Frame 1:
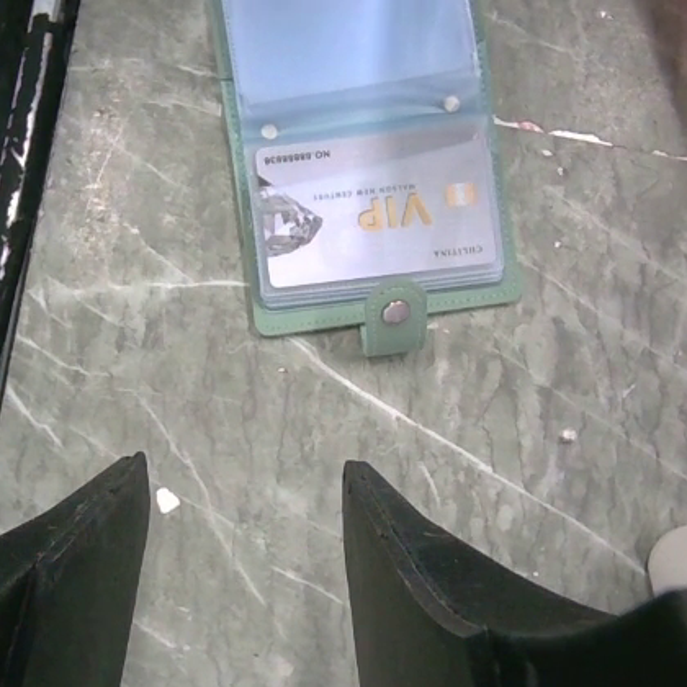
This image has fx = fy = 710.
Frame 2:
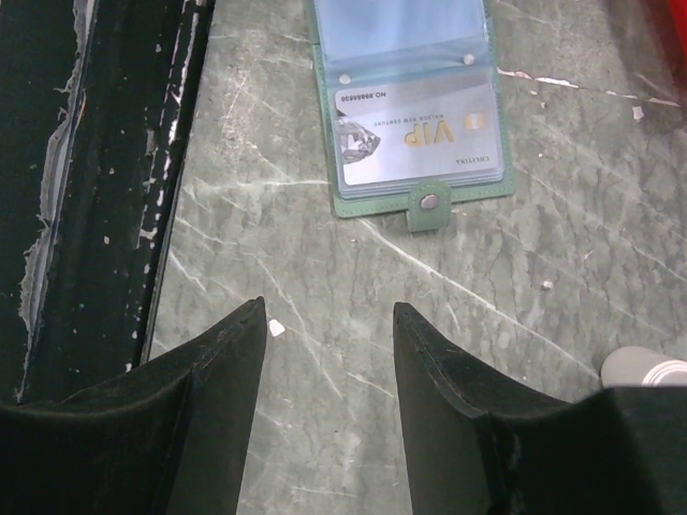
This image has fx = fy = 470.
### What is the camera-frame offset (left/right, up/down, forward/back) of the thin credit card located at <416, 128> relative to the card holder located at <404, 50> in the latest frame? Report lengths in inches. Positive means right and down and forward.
0.3, 1.7, 0.0

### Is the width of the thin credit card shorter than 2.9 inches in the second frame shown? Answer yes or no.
yes

